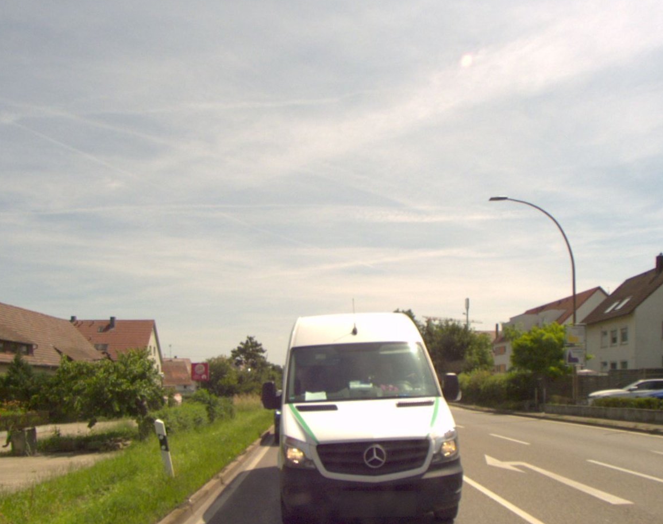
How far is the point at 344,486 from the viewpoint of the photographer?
4.57 m

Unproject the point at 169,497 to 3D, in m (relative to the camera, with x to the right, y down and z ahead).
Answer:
(-2.25, 3.19, 6.63)

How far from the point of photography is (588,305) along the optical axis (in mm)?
65233

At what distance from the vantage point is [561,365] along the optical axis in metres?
25.5

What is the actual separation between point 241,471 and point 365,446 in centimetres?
588

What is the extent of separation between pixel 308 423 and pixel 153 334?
73.2 m

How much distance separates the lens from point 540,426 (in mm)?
18679

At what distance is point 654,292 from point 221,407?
3619 centimetres

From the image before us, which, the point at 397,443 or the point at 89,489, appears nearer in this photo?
the point at 397,443

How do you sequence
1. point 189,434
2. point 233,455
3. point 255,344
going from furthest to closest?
1. point 255,344
2. point 189,434
3. point 233,455

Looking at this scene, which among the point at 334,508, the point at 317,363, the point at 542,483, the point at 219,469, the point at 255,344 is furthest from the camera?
the point at 255,344

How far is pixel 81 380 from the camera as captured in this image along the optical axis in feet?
59.2

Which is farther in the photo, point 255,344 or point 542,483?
point 255,344

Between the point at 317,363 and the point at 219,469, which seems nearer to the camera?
the point at 317,363

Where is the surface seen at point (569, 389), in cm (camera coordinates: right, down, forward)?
(1249, 669, 2701)

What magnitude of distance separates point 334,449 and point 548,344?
23.9 meters

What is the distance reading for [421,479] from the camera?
470 cm

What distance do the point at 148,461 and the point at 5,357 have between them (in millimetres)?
34737

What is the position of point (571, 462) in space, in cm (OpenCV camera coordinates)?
(493, 404, 1014)

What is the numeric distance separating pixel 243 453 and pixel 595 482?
7104mm

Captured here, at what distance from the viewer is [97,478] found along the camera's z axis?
382 inches

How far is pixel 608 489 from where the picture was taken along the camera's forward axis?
7445mm

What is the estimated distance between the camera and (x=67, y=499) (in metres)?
8.30
